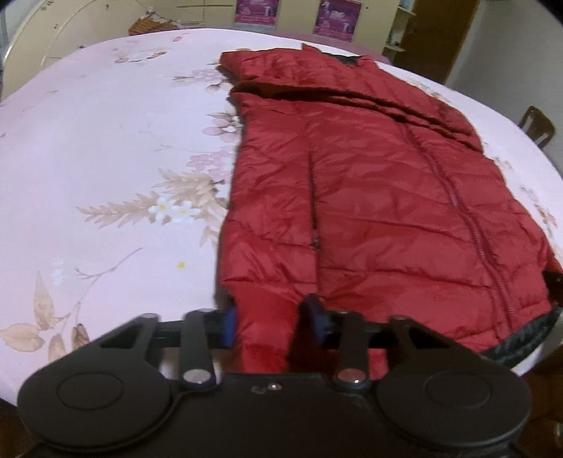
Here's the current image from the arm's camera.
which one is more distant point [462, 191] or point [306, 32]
point [306, 32]

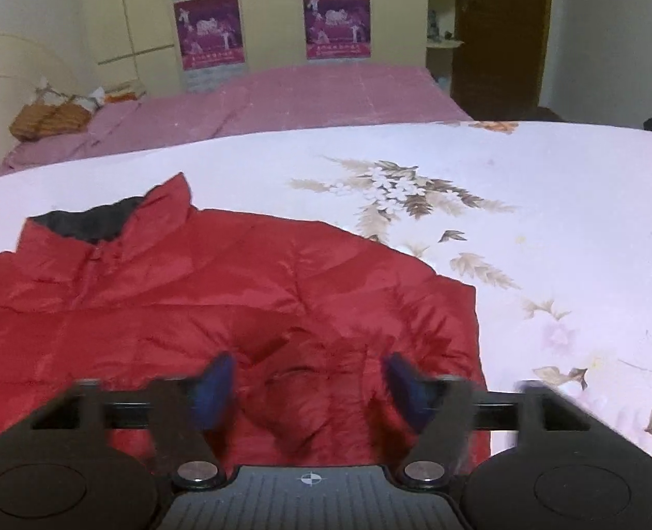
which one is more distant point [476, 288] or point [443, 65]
point [443, 65]

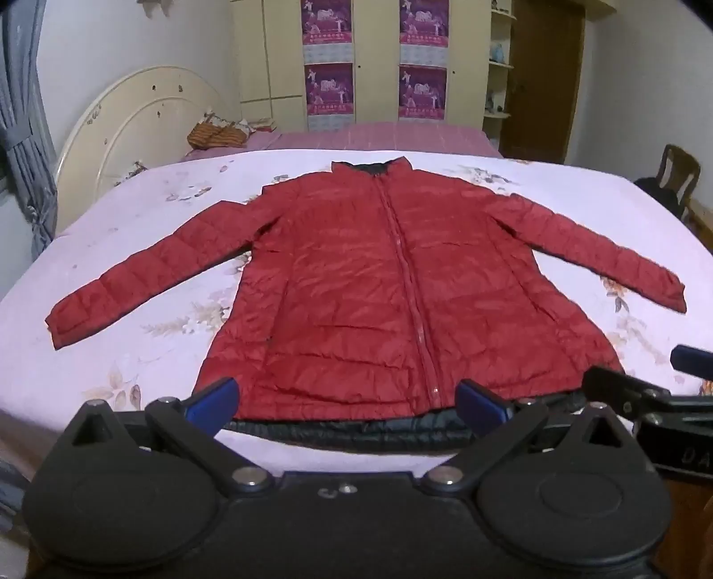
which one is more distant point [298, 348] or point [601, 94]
point [601, 94]

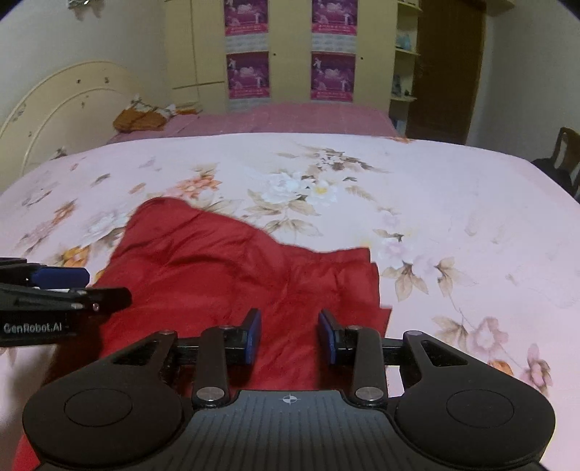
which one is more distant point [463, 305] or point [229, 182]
point [229, 182]

